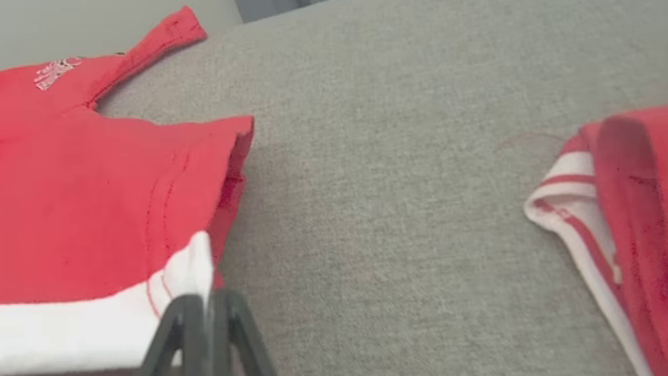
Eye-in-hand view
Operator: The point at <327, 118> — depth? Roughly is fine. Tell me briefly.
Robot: Relative to the camera, the point at <327, 118> sits at a depth of 24 cm.
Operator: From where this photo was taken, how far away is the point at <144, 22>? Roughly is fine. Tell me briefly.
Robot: The estimated depth of the point at <144, 22> from the camera is 64 cm.
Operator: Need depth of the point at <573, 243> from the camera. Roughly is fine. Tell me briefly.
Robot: The point at <573, 243> is at a depth of 19 cm.
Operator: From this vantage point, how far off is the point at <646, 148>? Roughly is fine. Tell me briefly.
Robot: The point at <646, 148> sits 17 cm from the camera.
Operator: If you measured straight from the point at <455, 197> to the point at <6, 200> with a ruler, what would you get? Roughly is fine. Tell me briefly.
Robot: The real-world distance between the point at <455, 197> and the point at <6, 200> is approximately 16 cm.
